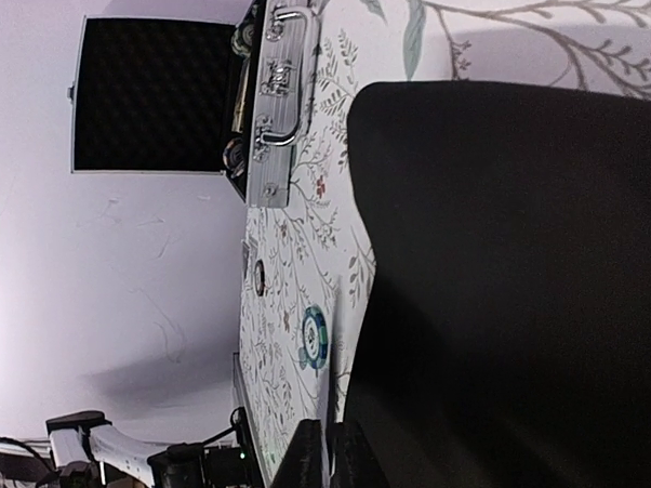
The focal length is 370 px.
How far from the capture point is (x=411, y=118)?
83 mm

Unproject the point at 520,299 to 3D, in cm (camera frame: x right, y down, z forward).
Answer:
(3.6, 1.0, 6.1)

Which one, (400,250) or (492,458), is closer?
(492,458)

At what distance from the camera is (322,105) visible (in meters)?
0.22

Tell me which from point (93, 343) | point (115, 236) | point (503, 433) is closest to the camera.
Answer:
point (503, 433)

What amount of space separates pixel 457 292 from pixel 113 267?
57.5 centimetres

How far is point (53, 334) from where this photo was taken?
1.716 feet

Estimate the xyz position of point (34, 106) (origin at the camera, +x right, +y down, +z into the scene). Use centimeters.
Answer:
(-40.5, -19.1, 37.7)

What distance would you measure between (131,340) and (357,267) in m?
0.57

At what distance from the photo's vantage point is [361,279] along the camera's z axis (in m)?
0.17

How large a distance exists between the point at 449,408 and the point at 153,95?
45.3 centimetres

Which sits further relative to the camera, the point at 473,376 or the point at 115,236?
the point at 115,236

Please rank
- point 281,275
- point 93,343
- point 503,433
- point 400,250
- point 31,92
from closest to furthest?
point 503,433, point 400,250, point 281,275, point 31,92, point 93,343

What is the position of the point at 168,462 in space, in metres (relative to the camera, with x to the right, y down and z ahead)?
(-0.221, 0.307, 0.424)

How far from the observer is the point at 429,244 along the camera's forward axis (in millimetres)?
86

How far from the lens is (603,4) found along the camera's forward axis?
53 mm

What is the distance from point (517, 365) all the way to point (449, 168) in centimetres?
4.2

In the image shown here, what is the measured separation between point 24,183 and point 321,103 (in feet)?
1.58

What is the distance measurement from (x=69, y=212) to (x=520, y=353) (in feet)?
1.91

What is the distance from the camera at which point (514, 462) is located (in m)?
0.06

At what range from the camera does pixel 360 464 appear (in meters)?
0.07

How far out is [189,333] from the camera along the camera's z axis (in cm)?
61.6
